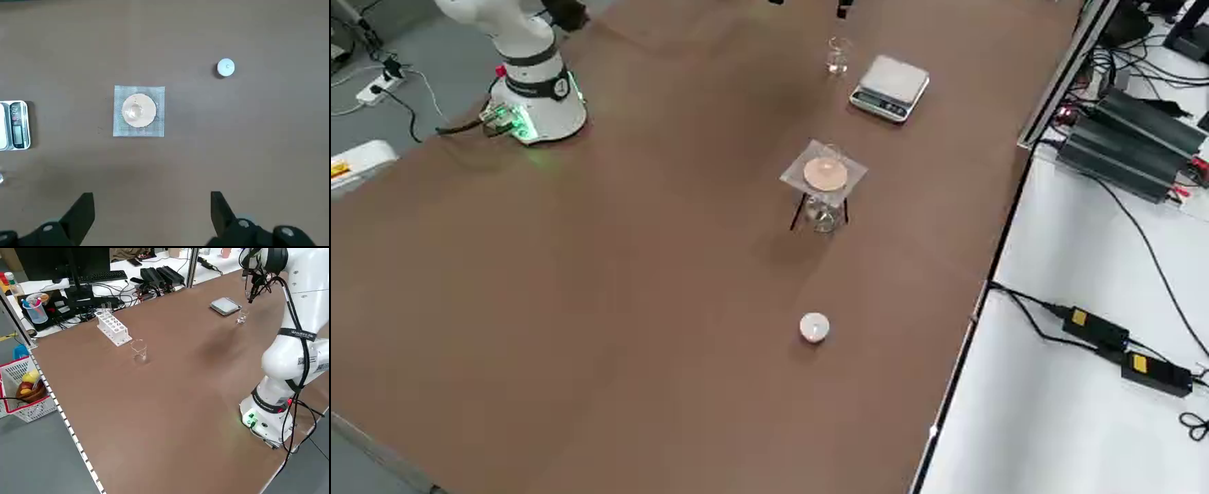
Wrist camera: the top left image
How far do I need to slide sideways to line up with the round tan disc at column 139, row 110, in inches? Left by 2.2 inches.
Along the gripper's pointing direction, would the round tan disc at column 139, row 110 lie beyond a 8 inches advance? Yes.
